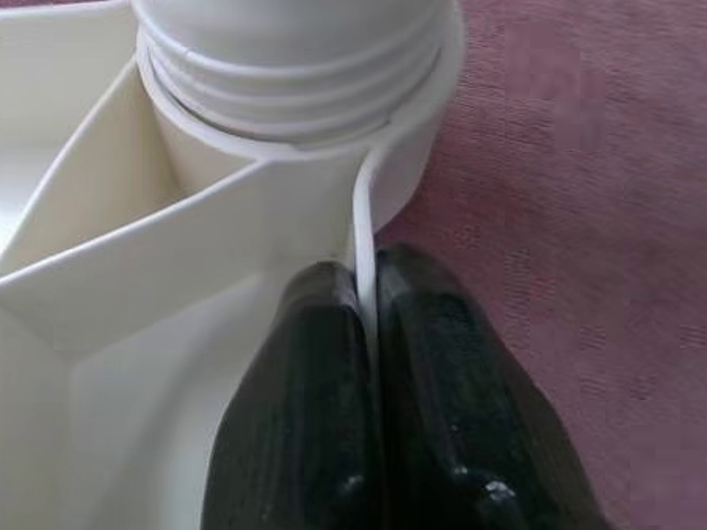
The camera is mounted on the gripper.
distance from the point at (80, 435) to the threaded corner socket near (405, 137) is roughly 90 mm
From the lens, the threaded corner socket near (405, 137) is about 107 mm away.
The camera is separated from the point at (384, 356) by 74 mm.
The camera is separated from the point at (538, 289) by 144 mm.
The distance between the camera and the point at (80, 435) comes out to 132 mm.
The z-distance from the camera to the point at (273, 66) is 95 mm.
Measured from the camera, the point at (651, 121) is 166 mm away.
